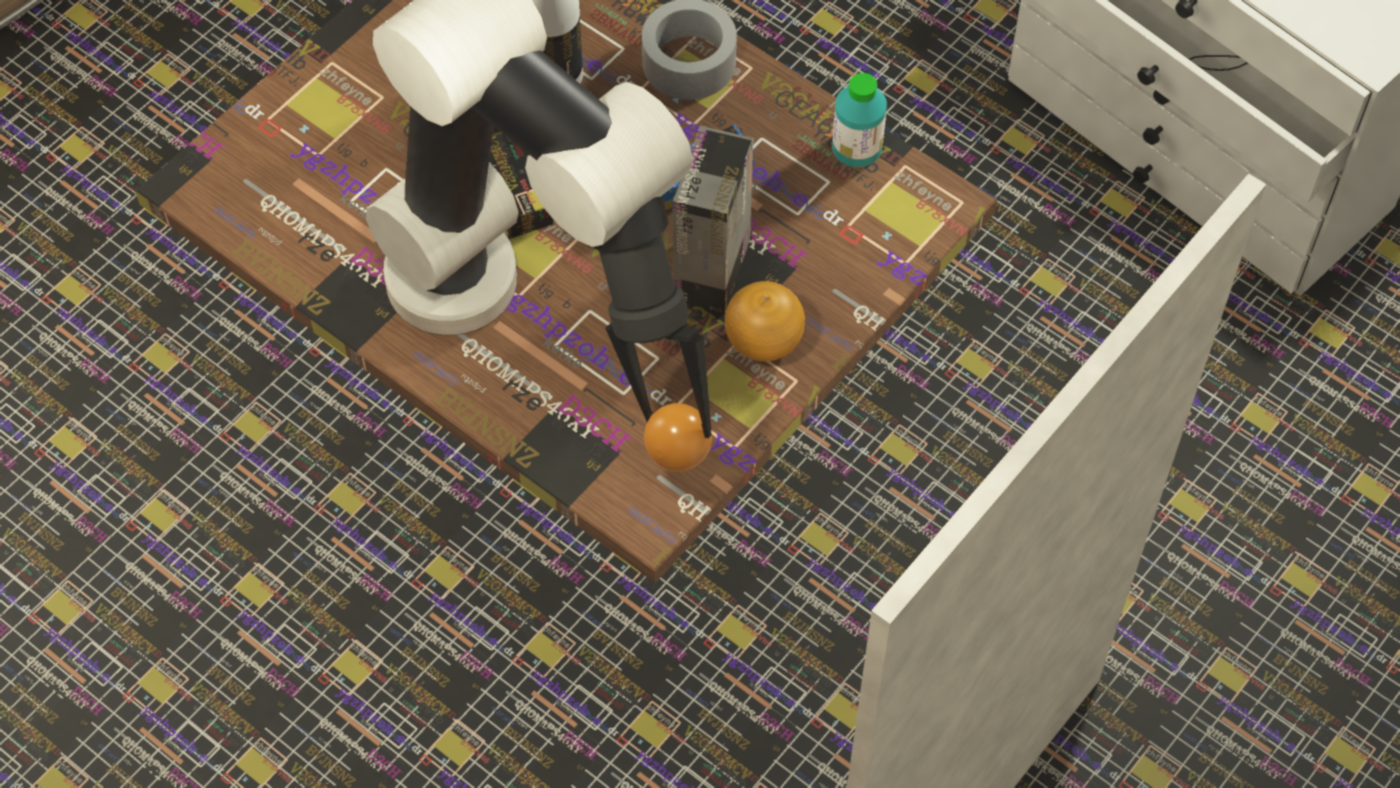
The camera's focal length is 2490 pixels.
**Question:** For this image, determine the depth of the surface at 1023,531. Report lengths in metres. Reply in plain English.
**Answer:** 2.42m.

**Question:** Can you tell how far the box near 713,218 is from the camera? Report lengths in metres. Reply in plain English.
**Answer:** Somewhere near 2.51m.

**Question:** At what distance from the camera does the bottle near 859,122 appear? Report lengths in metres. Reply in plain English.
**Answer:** Approximately 2.69m.

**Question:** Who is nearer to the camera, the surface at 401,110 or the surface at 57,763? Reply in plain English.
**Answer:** I'd say the surface at 401,110.

